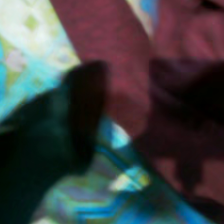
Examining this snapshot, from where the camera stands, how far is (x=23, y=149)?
78mm

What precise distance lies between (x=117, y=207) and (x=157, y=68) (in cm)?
7.6

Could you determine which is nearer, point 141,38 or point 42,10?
point 141,38

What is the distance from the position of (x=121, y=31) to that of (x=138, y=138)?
0.05 m

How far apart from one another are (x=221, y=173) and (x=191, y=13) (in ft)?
0.23

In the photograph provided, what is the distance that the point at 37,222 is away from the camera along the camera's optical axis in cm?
16.7

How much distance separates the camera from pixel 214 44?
0.346 ft

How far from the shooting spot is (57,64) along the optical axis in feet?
0.49

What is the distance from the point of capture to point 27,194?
0.08m

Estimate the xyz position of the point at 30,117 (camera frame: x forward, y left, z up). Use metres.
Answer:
(0.081, 0.021, -0.001)

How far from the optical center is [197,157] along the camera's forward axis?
0.12 meters

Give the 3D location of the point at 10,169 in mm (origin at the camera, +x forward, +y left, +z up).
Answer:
(75, 23, -14)

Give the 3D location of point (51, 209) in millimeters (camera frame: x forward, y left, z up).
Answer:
(163, 30, -52)

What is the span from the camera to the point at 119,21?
0.12 metres

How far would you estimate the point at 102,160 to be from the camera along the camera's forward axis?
14.7 centimetres

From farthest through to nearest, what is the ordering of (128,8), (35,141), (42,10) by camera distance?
(42,10) > (128,8) > (35,141)

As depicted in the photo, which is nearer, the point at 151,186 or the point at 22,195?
the point at 22,195

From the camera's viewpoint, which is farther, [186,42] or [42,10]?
[42,10]

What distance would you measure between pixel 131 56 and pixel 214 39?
3.6cm

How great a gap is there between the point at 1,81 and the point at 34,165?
0.10m

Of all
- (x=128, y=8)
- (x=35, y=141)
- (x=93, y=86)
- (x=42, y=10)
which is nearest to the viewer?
(x=35, y=141)

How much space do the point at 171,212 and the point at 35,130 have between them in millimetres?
88

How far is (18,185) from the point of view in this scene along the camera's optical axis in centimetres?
7.9
